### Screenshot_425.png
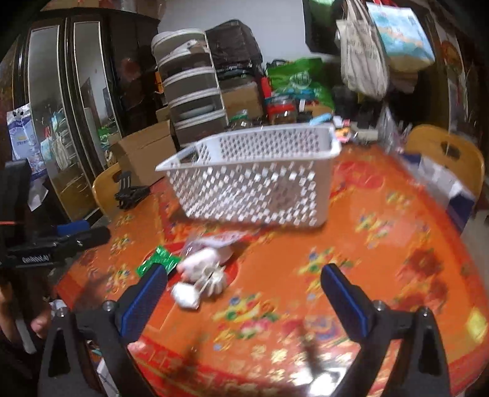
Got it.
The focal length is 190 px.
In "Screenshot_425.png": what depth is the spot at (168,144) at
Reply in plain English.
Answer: 686mm.
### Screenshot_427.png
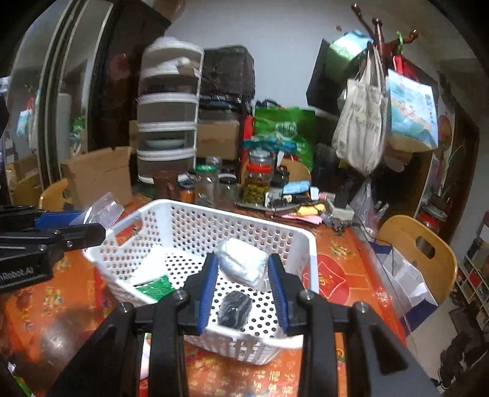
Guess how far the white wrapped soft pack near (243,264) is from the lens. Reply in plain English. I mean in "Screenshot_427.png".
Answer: 122mm or so.
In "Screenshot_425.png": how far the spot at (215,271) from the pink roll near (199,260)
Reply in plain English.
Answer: About 30mm apart.
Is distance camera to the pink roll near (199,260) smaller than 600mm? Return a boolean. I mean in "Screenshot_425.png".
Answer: true
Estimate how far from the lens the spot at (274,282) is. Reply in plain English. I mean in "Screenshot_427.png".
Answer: 95mm.
